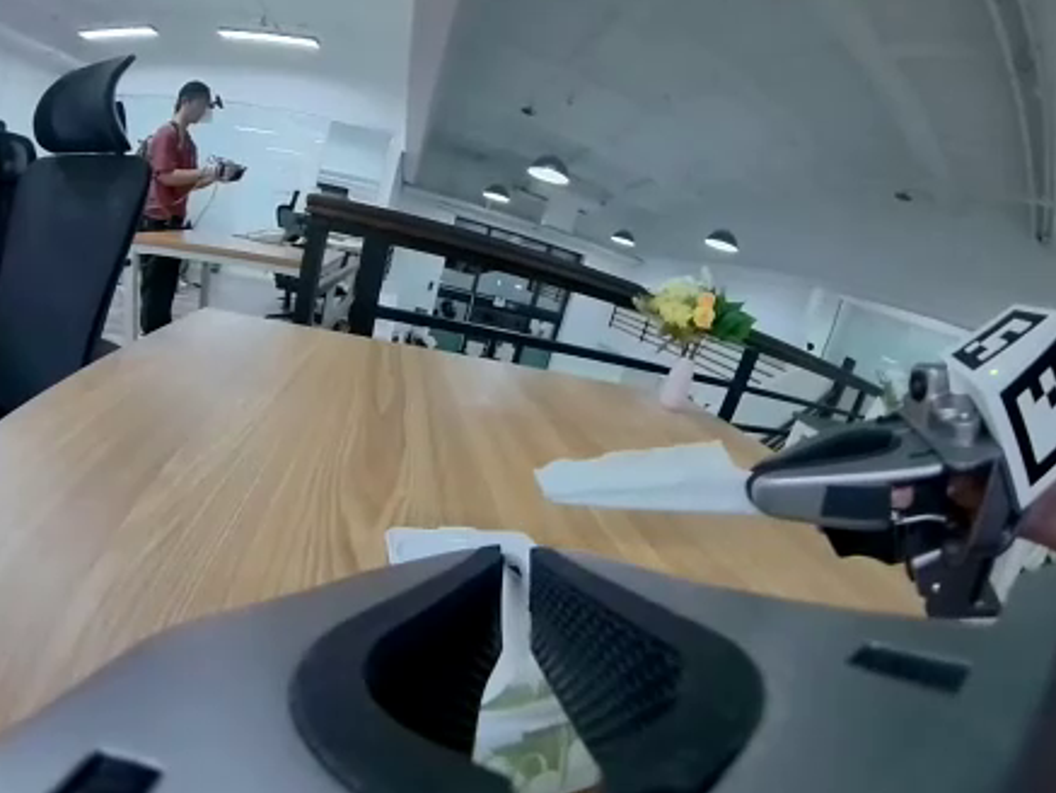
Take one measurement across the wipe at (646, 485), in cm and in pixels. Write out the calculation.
Actual size: about 3.5 cm
Endpoints: (646, 450), (646, 511)
Size in the image = 511 - 450 = 61 px
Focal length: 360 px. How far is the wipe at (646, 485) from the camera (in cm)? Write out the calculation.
Depth = focal length * actual size / size in the image = 360 * 3.5 / 61 = 20.7 cm
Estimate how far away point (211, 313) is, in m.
0.567
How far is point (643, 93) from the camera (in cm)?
336.1
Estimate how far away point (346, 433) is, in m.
0.363
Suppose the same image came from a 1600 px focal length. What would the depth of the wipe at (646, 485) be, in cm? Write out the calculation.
Depth = focal length * actual size / size in the image = 1600 * 3.5 / 61 = 91.8 cm
